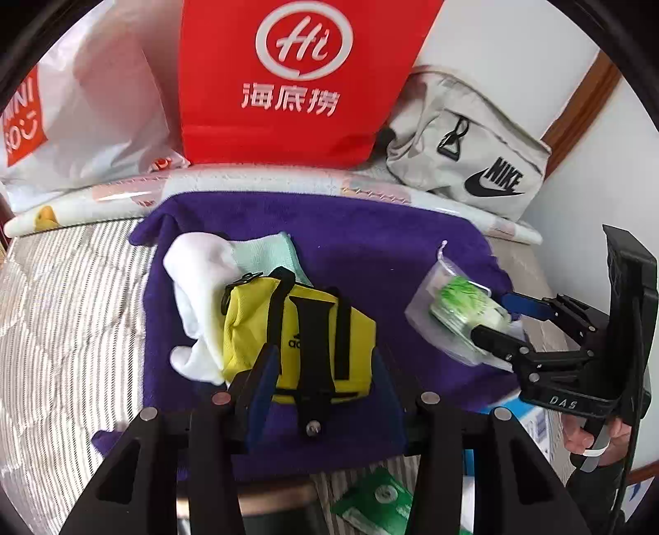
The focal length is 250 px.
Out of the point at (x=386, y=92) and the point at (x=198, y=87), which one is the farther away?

the point at (x=386, y=92)

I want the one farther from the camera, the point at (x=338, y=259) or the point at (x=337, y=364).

the point at (x=338, y=259)

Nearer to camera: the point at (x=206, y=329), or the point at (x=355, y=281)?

the point at (x=206, y=329)

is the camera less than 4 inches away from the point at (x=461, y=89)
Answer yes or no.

no

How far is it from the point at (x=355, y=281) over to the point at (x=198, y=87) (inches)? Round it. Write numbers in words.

ten inches

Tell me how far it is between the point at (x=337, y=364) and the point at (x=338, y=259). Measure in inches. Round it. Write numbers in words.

four inches

